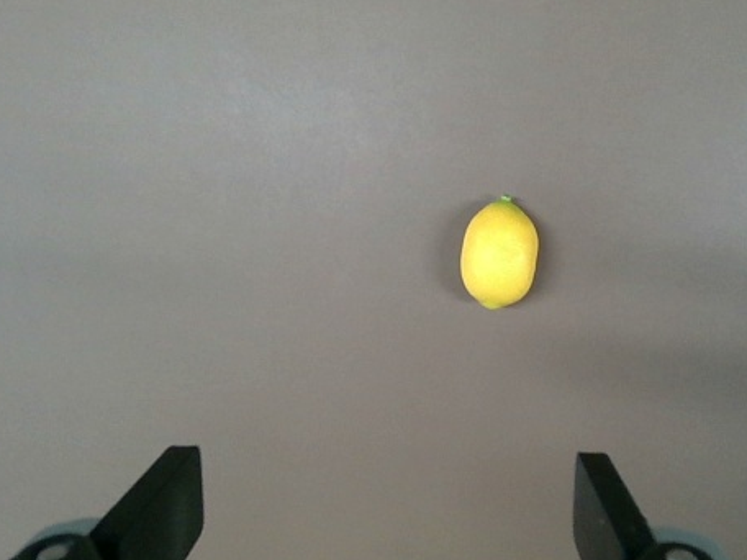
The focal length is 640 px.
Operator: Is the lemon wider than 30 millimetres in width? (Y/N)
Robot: Y
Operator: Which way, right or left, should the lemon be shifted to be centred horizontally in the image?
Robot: Left
